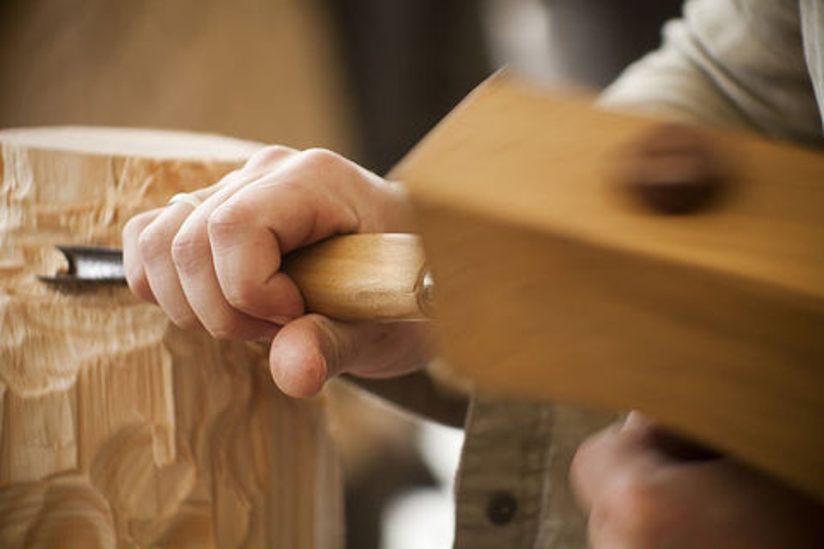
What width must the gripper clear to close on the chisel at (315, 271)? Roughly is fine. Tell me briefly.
The physical width of the chisel at (315, 271) comes out to 3 centimeters.

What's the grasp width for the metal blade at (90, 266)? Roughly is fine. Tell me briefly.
The metal blade at (90, 266) has a width of 2 centimeters.

